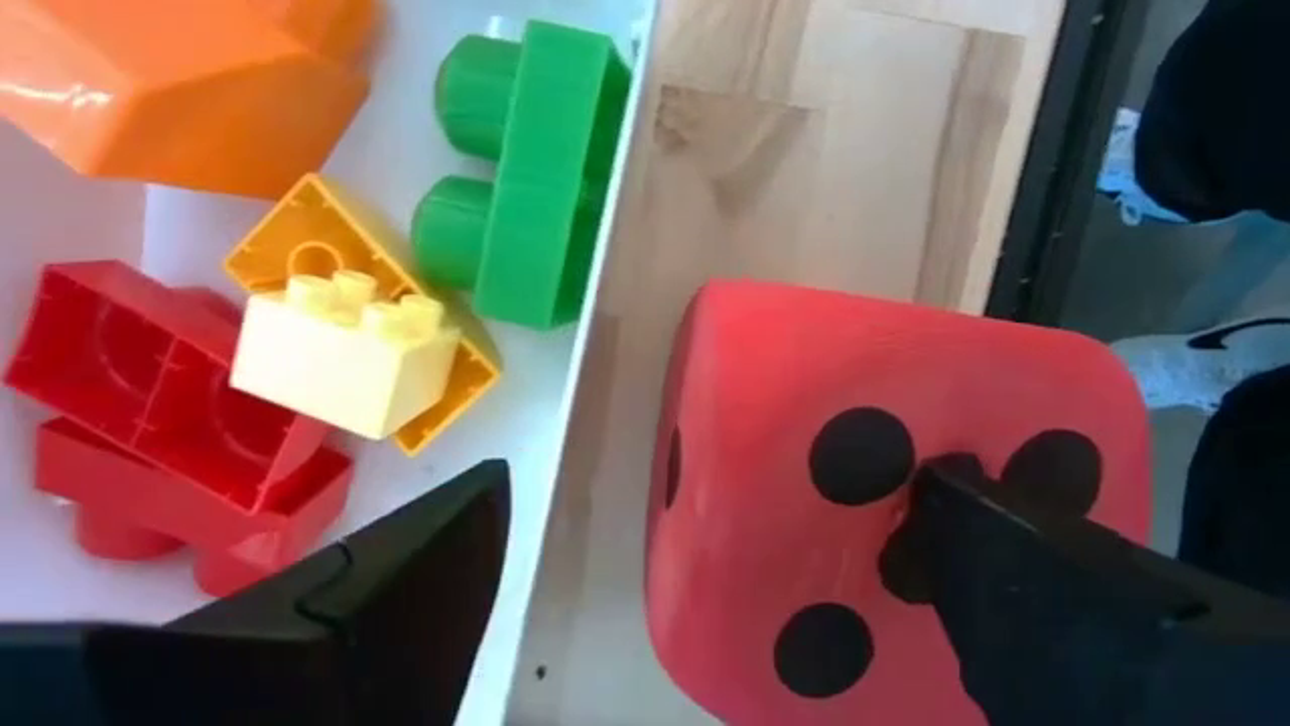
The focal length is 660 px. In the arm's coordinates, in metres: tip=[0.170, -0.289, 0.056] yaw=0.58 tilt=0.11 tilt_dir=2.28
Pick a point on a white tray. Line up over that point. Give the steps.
White tray: at (533, 384)
Where the gripper would land: (711, 482)
Offset right in the picture ~ -0.044 m
Offset up in the picture ~ -0.002 m
Picture right, in the arm's axes = (cos(yaw), sin(yaw)) = (cos(0.58), sin(0.58)) = (0.836, 0.548)
Picture up, in the arm's axes = (-sin(yaw), cos(yaw)) = (-0.548, 0.836)
Move = offset right * picture right + offset up * picture up = -0.044 * (0.836, 0.548) + (-0.002) * (-0.548, 0.836) = (-0.036, -0.026) m
Target = tip + move = (0.170, -0.289) + (-0.036, -0.026) = (0.134, -0.315) m
Length of the move = sqrt((-0.036)**2 + (-0.026)**2) = 0.044 m
Lined up before moving (within 0.02 m)? 0.044 >= 0.02, so no
